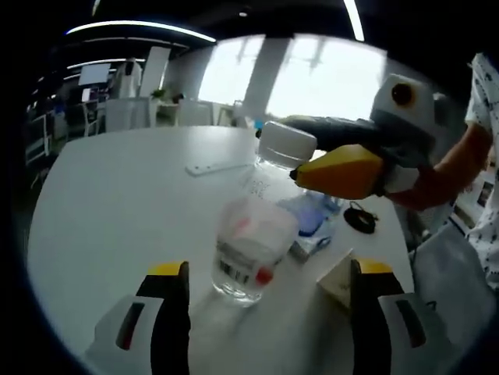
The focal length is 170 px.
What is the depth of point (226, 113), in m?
2.81
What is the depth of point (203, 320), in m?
0.12
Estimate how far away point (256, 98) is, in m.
2.80
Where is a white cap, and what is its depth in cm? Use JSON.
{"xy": [286, 146], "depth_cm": 8.2}
